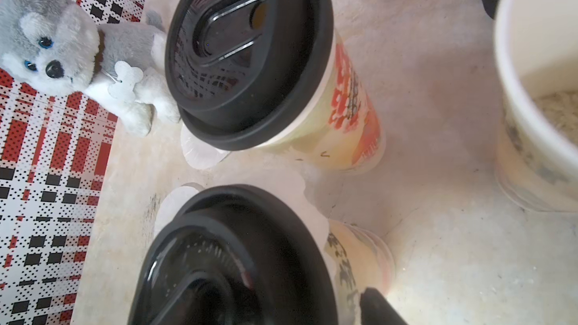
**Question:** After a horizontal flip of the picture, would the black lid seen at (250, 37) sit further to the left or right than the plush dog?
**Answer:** Left

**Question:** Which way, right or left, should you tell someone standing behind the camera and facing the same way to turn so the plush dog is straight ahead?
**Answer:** Left

